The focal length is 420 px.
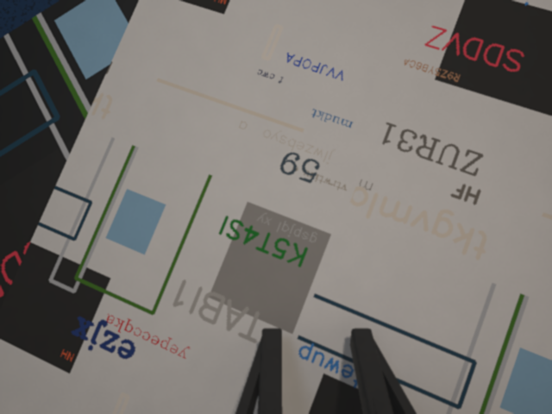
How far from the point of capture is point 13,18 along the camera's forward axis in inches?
6.14

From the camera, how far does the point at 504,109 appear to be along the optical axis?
12.8cm

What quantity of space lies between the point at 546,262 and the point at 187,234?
4.24 inches

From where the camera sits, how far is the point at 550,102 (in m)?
0.126

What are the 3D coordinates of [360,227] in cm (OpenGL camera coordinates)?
(2.6, -0.6, -12.8)

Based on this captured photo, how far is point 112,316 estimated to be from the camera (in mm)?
134

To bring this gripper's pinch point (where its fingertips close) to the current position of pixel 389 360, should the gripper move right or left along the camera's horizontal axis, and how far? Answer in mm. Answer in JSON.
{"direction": "right", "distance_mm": 22}

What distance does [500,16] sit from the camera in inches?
5.19

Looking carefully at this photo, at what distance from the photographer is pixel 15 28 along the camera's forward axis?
0.155 metres

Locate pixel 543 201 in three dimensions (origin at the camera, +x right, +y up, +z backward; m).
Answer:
(0.079, 0.002, -0.123)

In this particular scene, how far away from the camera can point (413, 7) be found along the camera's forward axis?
5.34 inches

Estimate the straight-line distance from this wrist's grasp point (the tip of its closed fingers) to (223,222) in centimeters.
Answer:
4.5

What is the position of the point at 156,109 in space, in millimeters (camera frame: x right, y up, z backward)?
(-41, 33, -142)

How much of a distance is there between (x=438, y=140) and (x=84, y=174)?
0.116 m

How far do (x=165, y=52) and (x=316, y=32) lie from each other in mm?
52

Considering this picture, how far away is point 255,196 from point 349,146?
0.034 meters

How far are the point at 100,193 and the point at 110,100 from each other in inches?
1.29

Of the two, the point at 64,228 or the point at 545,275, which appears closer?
the point at 545,275

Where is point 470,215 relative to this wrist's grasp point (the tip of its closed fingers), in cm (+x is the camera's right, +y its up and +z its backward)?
(4.7, 3.5, -0.4)

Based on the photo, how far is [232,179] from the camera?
5.33 inches

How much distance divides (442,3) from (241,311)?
0.117m

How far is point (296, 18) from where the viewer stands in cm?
14.0
